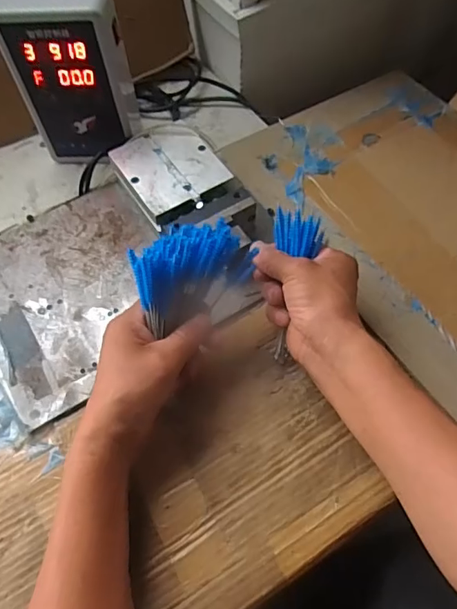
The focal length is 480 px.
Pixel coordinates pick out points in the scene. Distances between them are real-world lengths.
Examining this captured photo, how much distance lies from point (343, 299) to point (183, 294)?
0.128 meters

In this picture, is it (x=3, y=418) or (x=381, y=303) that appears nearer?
(x=3, y=418)

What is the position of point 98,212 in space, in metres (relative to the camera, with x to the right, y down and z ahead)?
(-0.147, -0.104, 0.539)

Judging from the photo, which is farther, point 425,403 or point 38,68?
point 38,68

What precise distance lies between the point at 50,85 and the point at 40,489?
1.312 feet

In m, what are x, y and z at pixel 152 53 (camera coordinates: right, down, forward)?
(-0.100, -0.330, 0.640)

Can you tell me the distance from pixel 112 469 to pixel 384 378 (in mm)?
208

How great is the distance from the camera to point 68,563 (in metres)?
0.305

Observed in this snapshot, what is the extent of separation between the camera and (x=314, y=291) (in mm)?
375

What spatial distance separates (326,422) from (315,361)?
73 millimetres

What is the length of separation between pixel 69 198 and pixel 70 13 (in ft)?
0.615

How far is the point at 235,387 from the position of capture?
429 millimetres

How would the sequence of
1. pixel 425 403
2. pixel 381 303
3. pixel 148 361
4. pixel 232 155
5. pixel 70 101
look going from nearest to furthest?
pixel 425 403 → pixel 148 361 → pixel 381 303 → pixel 70 101 → pixel 232 155

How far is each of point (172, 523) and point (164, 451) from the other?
5.8cm

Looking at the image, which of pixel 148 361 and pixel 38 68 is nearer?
pixel 148 361

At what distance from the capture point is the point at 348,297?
1.244 feet

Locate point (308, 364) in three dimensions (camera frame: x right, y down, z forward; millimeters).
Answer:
(64, 48, 381)

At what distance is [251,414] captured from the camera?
1.378ft

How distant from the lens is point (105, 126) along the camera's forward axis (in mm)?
544

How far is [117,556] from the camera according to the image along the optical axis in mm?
329

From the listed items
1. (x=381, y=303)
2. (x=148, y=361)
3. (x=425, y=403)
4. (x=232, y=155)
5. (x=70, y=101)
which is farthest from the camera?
(x=232, y=155)

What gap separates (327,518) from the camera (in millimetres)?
378

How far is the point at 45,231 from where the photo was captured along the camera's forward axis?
52.8 centimetres
